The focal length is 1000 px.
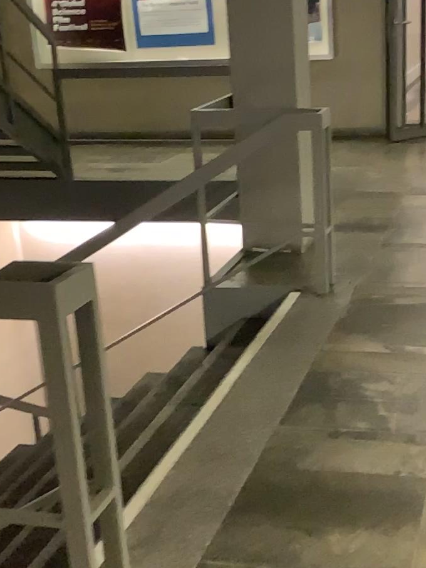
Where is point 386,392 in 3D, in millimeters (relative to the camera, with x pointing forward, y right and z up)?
(3823, 670, -419)

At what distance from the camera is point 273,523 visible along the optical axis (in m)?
2.92

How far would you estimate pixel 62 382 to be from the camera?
2381 mm

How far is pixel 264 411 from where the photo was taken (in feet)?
12.3

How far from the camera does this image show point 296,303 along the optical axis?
16.2 ft

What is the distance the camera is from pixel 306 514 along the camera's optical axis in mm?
2961

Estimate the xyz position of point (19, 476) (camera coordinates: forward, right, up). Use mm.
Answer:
(4279, -819, -820)

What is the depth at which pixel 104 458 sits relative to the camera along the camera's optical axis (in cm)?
247

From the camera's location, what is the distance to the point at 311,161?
4.92 meters

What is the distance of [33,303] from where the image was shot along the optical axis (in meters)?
2.31

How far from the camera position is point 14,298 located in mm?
2315
